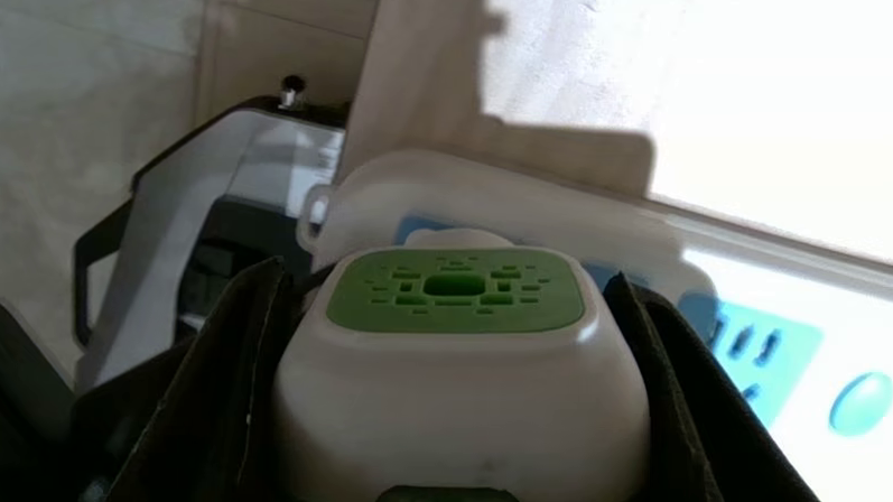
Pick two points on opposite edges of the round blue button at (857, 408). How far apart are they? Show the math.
Actual size ~ 1.8 cm
Endpoints: (835, 431), (889, 377)
Size in the image = sqrt((889 - 835)**2 + (431 - 377)**2) = 76 px
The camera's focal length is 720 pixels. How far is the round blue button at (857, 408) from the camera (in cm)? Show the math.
Depth = focal length * actual size / size in the image = 720 * 1.8 / 76 = 17.1 cm
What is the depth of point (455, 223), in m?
0.172
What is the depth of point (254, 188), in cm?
80.1
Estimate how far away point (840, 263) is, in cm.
17.9
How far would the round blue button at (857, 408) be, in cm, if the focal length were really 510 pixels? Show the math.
Depth = focal length * actual size / size in the image = 510 * 1.8 / 76 = 12.1 cm
